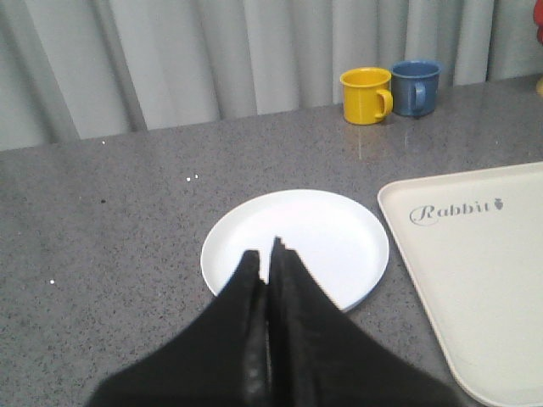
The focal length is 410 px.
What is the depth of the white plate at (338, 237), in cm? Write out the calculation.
Real size ≈ 18.4 cm
Edges: (207, 235), (388, 256)
Apparent size = √((388 - 207)² + (256 - 235)²) = 182 px
Distance from the camera = focal length × real size / apparent size = 410 × 18.4 / 182 = 41.5 cm
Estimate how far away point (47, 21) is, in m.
0.610
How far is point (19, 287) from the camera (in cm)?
44.3
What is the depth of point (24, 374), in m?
0.354
